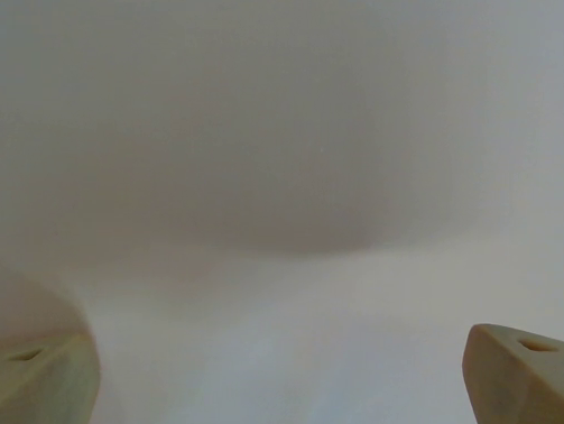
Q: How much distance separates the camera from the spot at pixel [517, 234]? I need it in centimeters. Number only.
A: 12.7
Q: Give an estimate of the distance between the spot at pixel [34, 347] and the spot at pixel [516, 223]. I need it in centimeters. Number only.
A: 12.4
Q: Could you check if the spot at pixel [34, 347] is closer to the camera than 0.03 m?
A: no
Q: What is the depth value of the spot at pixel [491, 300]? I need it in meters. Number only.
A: 0.130
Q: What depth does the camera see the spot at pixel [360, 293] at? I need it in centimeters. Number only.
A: 11.4
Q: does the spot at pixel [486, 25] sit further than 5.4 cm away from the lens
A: yes
